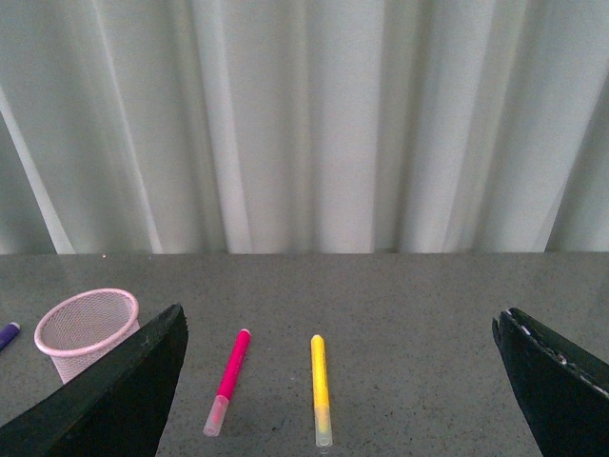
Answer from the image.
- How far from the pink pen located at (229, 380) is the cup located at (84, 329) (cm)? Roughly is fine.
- 16 centimetres
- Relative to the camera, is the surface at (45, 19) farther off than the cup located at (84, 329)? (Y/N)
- Y
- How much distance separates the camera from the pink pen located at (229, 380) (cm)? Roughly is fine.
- 41 centimetres
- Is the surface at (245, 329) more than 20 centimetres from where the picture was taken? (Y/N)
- Y
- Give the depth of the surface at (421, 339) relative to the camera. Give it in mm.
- 468 millimetres
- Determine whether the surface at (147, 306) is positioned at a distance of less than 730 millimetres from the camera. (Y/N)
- Y
